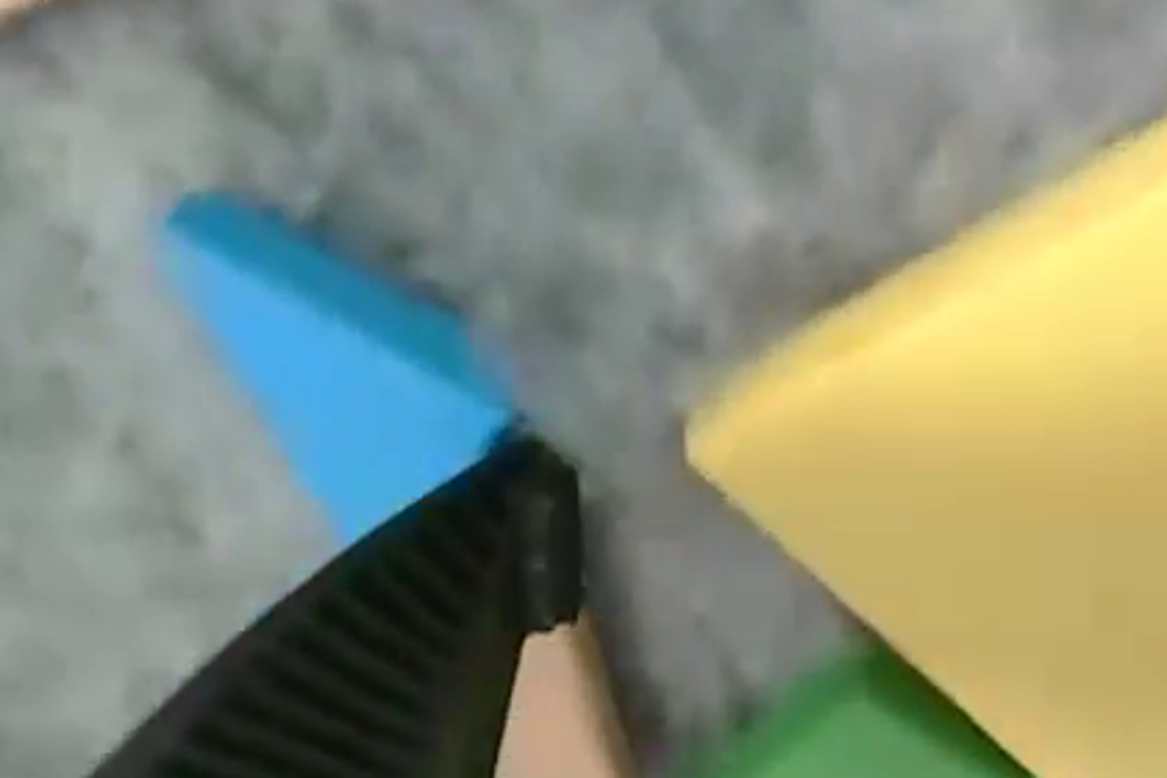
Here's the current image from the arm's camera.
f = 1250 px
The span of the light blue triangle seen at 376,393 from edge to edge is 1.7 centimeters.
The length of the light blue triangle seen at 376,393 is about 3.0 centimeters.
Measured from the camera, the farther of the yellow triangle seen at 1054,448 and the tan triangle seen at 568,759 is the tan triangle.
